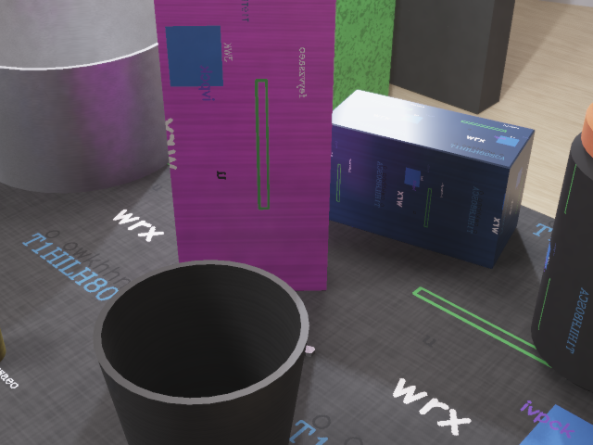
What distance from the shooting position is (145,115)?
56.5 cm

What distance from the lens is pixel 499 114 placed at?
88.02 inches

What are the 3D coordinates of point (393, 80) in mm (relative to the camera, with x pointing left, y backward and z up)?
(-285, -2382, 419)

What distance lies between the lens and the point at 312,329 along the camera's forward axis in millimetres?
452

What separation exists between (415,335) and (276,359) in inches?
5.25

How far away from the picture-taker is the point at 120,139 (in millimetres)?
560

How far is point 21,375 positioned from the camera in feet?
1.379

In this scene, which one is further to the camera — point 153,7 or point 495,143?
point 153,7

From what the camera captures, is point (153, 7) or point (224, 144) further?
point (153, 7)

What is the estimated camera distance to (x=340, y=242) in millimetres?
522

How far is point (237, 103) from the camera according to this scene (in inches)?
16.12

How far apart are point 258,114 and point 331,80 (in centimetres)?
4.1

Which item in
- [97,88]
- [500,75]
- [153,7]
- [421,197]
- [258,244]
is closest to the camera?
[258,244]

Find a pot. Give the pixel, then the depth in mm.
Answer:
(54, 107), 531 mm

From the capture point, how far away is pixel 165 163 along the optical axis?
603 millimetres

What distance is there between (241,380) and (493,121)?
24.6cm

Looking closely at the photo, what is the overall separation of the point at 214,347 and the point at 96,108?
0.247 metres

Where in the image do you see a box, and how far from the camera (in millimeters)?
(427, 175), 487 millimeters

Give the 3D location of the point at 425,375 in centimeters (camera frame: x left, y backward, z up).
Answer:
(-6.8, -42.4, -8.0)
